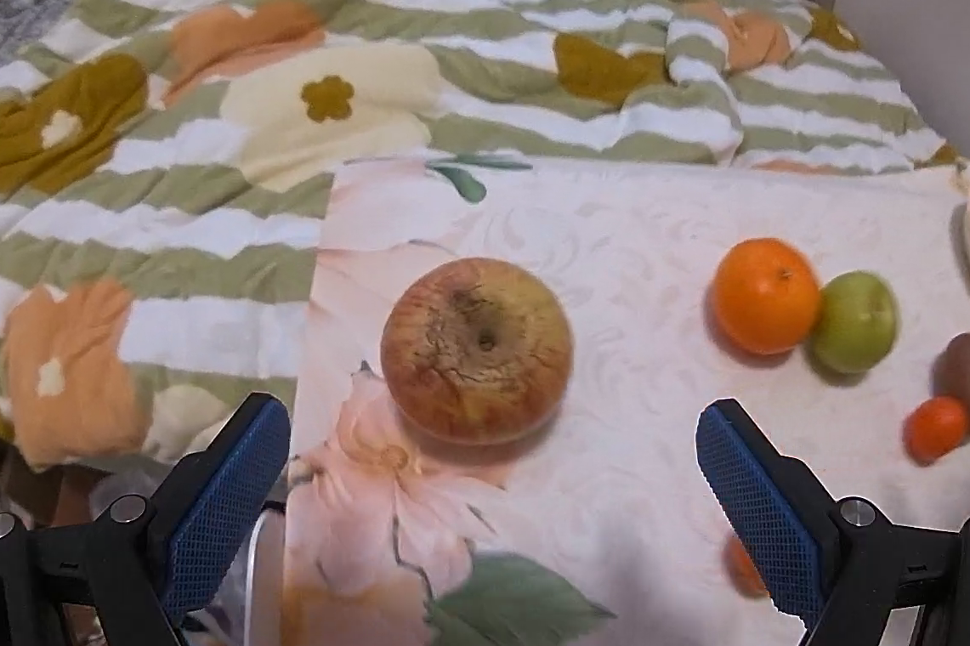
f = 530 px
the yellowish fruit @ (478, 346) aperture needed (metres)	0.07
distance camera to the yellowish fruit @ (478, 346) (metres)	0.18
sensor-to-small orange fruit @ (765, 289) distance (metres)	0.22
